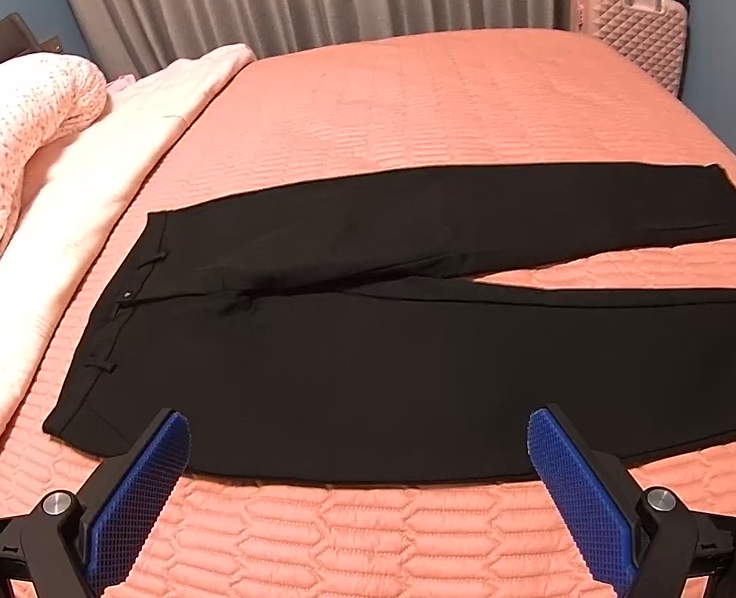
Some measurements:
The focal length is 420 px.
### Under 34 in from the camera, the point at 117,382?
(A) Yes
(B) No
A

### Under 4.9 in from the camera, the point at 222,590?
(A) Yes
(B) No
B

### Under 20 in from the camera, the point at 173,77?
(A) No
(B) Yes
A

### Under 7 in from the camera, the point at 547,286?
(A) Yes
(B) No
B

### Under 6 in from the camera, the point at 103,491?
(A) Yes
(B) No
A

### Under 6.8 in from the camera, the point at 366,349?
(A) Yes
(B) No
B

